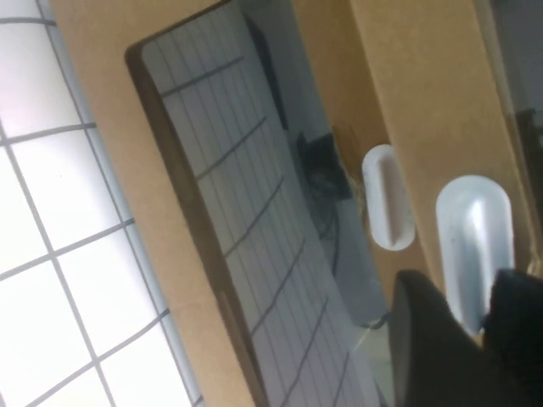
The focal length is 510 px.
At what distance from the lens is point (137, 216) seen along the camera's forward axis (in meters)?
0.25

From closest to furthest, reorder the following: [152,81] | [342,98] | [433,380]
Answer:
[433,380]
[342,98]
[152,81]

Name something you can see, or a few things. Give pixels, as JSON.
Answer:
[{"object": "clear window", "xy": [255, 254]}]

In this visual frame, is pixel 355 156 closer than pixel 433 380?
No

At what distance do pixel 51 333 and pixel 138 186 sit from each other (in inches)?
2.95

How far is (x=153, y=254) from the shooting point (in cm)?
24.8

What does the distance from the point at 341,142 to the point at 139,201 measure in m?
0.10

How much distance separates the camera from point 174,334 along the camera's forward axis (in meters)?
0.26

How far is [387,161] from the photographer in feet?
0.61

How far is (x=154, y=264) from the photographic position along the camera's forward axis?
249mm

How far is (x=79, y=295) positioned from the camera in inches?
8.61

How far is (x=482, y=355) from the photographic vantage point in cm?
7.9

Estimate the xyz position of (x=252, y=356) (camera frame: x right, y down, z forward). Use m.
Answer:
(-0.006, 0.069, 0.239)

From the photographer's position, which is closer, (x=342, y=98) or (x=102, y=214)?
(x=342, y=98)

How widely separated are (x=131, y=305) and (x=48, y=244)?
0.05 metres

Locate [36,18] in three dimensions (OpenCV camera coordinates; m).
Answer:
(-0.104, -0.087, 0.234)

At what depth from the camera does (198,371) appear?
0.25 m

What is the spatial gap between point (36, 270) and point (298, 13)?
142 millimetres
